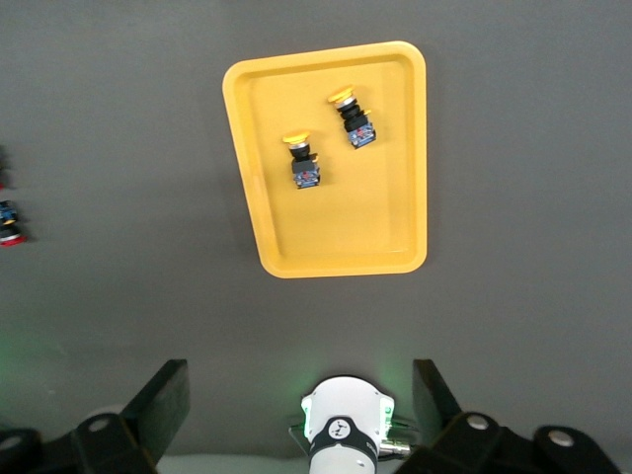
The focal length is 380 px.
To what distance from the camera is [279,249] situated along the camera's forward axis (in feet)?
2.12

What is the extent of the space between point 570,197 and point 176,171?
59.7 cm

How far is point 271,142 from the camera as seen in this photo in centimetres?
56.3

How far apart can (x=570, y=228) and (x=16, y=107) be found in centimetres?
87.1

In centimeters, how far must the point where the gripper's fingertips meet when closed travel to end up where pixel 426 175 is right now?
43.2

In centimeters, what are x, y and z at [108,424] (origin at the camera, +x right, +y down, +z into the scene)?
(-5.9, 5.2, 10.5)

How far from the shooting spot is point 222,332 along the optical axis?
749 mm

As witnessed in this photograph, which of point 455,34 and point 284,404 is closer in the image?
point 455,34

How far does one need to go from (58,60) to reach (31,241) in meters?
0.34

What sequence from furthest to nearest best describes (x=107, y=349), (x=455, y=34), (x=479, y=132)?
(x=107, y=349) > (x=479, y=132) > (x=455, y=34)

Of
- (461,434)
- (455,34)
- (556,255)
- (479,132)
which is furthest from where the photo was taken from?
(556,255)

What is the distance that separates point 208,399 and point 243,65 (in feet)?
2.28

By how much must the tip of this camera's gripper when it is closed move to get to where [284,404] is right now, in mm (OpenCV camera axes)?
(-63, 299, 659)

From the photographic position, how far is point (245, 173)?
0.56m

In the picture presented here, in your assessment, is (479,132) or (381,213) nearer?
(479,132)

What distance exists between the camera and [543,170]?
1.769 ft

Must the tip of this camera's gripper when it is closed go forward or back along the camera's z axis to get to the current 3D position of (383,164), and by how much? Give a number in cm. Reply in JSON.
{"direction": "forward", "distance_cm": 39.6}

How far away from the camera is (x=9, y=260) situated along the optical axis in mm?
729

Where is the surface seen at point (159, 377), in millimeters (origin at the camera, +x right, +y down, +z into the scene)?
(-56, 49, 132)

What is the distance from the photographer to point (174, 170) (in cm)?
60.5

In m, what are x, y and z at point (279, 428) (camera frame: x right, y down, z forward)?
(-0.088, 0.430, 0.861)

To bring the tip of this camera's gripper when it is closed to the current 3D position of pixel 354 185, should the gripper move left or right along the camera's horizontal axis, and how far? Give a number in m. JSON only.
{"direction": "right", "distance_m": 0.064}

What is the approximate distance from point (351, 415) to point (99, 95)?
0.67 meters

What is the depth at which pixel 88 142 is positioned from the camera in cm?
60.0

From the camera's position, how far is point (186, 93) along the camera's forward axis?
548mm

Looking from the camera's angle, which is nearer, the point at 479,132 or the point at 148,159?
the point at 479,132

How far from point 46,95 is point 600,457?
0.73 m
